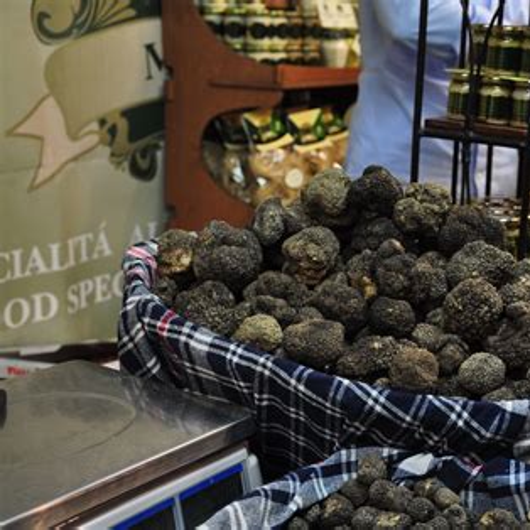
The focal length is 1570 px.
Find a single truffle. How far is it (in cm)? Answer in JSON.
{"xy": [227, 255], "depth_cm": 142.3}
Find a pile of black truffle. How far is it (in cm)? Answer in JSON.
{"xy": [399, 294], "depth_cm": 139.1}
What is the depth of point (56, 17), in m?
2.532
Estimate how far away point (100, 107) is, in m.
2.671
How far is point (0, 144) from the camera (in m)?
2.468
